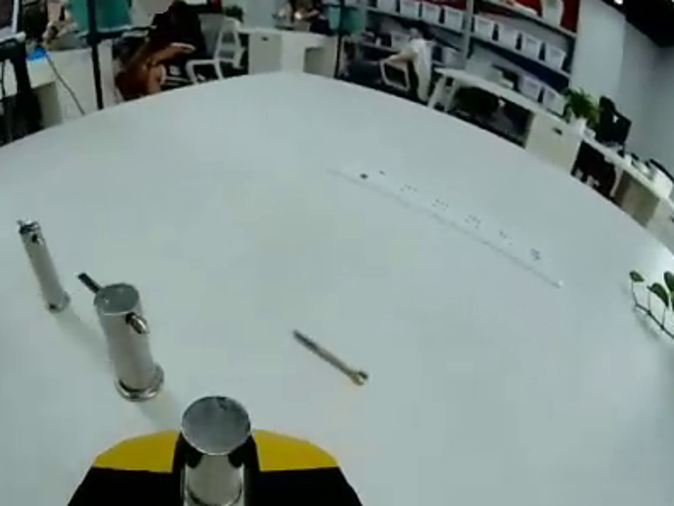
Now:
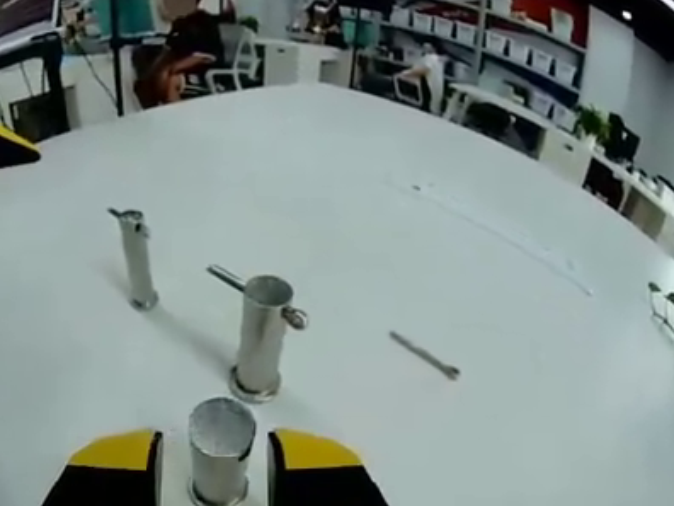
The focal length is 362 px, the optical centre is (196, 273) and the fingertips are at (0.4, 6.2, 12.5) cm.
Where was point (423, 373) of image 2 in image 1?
[327, 376]
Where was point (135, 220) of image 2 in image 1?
[32, 232]
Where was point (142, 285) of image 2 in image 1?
[50, 288]
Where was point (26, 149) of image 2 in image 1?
out of view
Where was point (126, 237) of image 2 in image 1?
[28, 247]
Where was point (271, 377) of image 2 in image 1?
[150, 374]
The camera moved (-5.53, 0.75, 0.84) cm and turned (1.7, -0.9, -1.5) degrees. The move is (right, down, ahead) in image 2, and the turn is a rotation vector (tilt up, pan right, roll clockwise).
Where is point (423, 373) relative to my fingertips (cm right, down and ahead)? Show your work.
In image 1: (327, 376)
Lens distortion: too large to triangulate
Depth by eye ≈ 17.3 cm
Right of the camera ≈ 13.0 cm
Down from the camera ≈ 5.8 cm
Offset = (right, down, depth) - fingertips = (13.0, 5.8, 17.3) - (0.4, 6.2, 12.5) = (12.6, -0.4, 4.8) cm
Is that point where the fingertips would close? no
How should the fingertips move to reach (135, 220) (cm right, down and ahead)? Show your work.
In image 1: (32, 232)
Lens distortion: too large to triangulate
Depth by eye ≈ 18.3 cm
Right of the camera = (x - centre x) × depth / focal length = (135 - 196) × 18.3 / 362 = -3.1 cm
Down from the camera = (y - centre y) × depth / focal length = (220 - 273) × 18.3 / 362 = -2.7 cm
Offset = (right, down, depth) - fingertips = (-3.1, -2.7, 18.3) - (0.4, 6.2, 12.5) = (-3.5, -8.9, 5.8) cm
Is that point where the fingertips would close? no
